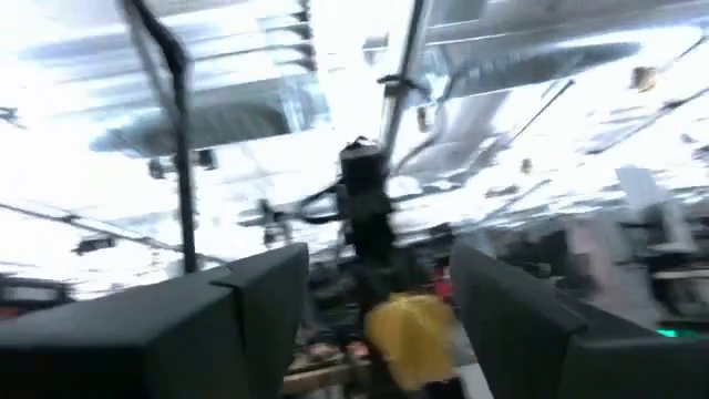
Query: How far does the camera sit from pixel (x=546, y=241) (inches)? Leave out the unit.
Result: 187.1
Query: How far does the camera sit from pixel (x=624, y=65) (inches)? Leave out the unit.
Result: 118.7
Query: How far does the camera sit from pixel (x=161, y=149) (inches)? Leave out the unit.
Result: 117.4
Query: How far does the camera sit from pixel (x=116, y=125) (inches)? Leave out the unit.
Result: 105.8
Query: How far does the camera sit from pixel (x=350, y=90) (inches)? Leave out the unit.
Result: 105.5
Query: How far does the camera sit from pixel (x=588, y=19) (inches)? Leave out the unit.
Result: 101.3
